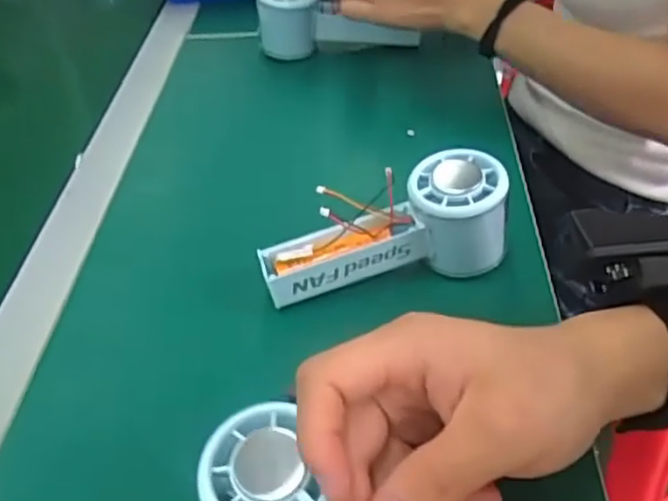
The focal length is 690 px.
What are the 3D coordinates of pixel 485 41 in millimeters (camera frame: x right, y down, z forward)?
(121, -166, 534)

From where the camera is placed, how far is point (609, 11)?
1.762 ft

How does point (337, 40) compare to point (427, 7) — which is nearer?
point (427, 7)

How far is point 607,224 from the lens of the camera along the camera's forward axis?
31.1 centimetres

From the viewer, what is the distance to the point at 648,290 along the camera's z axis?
0.296m

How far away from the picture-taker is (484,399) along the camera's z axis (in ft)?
0.803

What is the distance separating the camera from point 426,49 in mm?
642

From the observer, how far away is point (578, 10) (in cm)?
55.7

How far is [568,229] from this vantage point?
32.1cm

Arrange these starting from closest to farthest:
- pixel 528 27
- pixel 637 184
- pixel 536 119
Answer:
1. pixel 528 27
2. pixel 637 184
3. pixel 536 119

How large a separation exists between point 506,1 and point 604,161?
0.170m

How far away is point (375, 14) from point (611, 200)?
27.7cm

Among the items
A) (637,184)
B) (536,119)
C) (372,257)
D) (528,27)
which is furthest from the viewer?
(536,119)

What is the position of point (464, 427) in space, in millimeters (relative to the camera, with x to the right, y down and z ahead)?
(46, 62, 243)

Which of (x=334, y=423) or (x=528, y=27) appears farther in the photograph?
(x=528, y=27)

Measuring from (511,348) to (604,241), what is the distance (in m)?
0.078

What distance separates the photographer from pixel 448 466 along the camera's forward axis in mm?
242

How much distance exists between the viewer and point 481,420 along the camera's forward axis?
0.242 m

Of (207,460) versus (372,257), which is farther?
(372,257)

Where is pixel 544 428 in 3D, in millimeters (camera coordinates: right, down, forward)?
(73, 62, 242)

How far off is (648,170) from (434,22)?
0.229 meters

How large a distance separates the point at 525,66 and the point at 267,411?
356 millimetres

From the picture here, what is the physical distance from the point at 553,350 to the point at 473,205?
13.0cm
